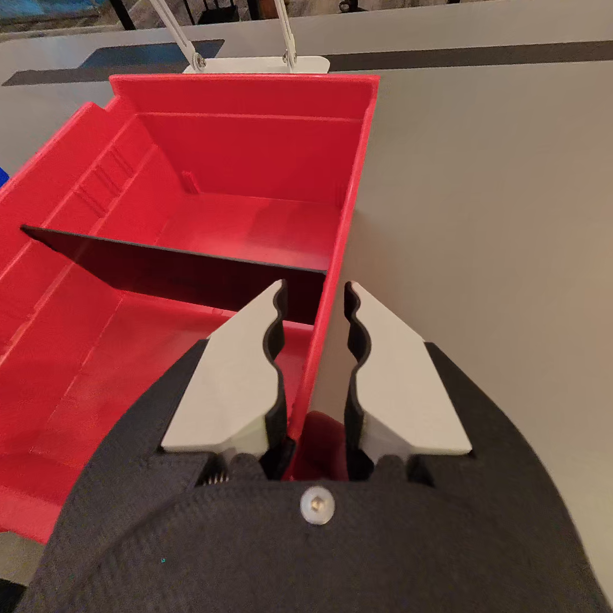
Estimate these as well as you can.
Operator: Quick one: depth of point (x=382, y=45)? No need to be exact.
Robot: About 0.41 m.
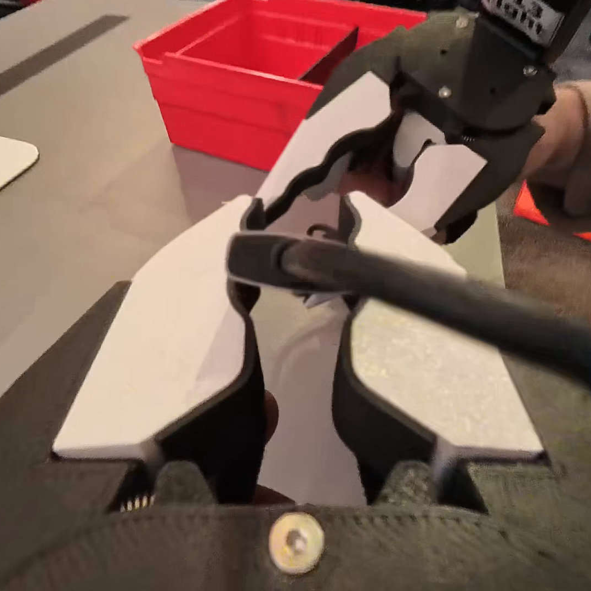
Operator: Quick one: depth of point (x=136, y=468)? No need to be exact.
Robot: About 0.07 m.
